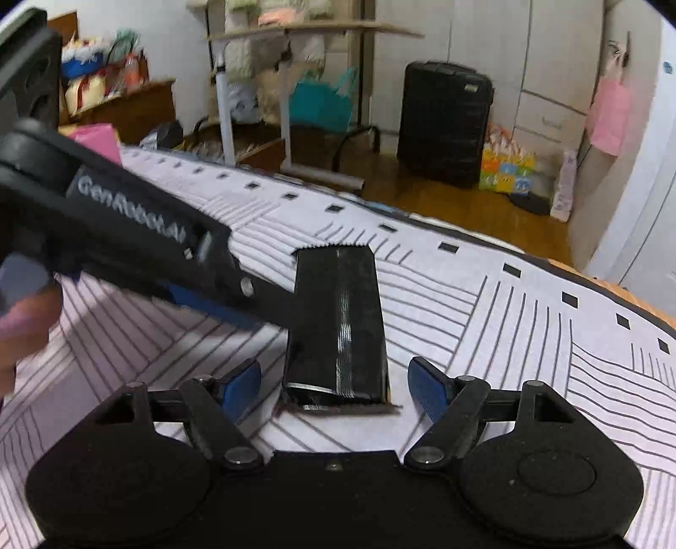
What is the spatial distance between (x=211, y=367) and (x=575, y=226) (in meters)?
1.391

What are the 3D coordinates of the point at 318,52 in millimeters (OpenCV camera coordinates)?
(-73, -1255, 1287)

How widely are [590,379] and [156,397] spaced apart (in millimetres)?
229

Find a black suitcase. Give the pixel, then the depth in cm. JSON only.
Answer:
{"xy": [444, 122], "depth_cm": 108.3}

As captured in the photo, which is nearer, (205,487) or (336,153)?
(205,487)

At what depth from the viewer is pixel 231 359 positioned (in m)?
0.169

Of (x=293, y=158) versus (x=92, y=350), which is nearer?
(x=92, y=350)

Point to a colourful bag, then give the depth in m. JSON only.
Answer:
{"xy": [505, 171], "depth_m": 1.192}

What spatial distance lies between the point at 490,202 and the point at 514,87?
0.573 metres

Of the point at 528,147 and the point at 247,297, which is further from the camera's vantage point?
the point at 528,147

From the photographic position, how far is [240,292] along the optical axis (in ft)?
0.378

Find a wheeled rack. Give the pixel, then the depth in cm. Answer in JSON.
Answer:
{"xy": [284, 101], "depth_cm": 105.0}

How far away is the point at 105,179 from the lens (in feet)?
0.198

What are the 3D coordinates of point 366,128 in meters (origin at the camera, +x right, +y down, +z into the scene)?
(0.157, -0.766, 1.315)

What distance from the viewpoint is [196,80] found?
1.400 metres

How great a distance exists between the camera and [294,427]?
0.460ft

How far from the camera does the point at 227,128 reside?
2.845 ft

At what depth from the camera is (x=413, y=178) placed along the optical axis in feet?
4.328

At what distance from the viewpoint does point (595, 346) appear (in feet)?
0.536

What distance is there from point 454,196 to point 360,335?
1.251 m

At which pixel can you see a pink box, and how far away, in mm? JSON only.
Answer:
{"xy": [95, 137], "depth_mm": 212}
